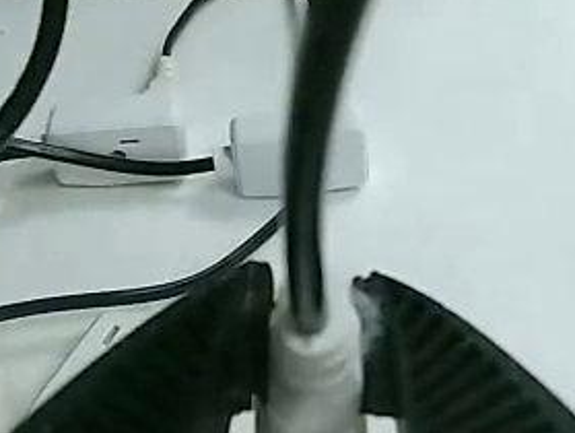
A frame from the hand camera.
**Depth estimate for the white plug at x=301, y=403, please.
A. 0.09 m B. 0.12 m**
B

**How far into the scene is the surface at x=557, y=54, counting from the camera?
A. 0.41 m B. 0.67 m C. 1.73 m D. 1.07 m**
A

**What's the distance from my viewpoint to the surface at x=508, y=170?
A. 0.36 m B. 0.07 m C. 0.16 m**
A

